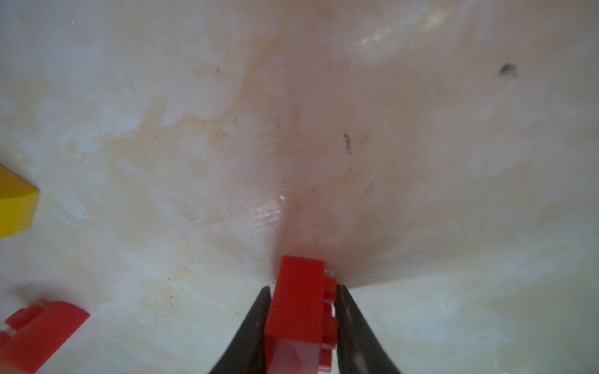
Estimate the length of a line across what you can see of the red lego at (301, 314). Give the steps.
Real span ~ 2.4 cm
Endpoints: (268, 314), (331, 314)
Span in the image = 331 - 268 = 63 px
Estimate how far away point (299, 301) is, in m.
0.078
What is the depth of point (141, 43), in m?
0.065
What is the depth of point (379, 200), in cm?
7.8
